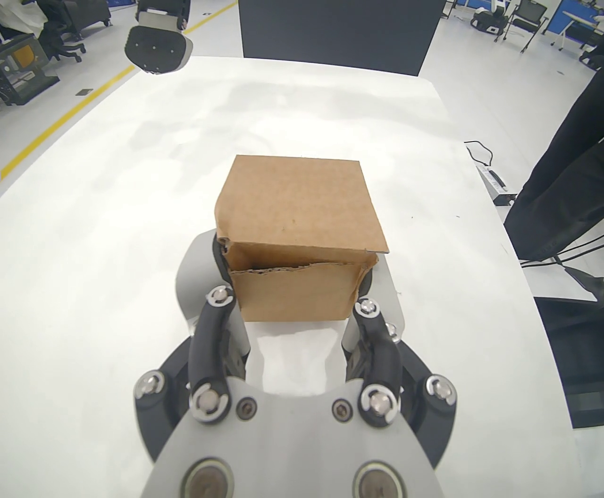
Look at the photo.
Does the cardboard at <298, 228> stretch wider than 10 centimetres? Write 1 for yes and 0 for no. 0
what depth is the cardboard at <298, 228> at
Measure in cm. Roughly 10.2 centimetres.
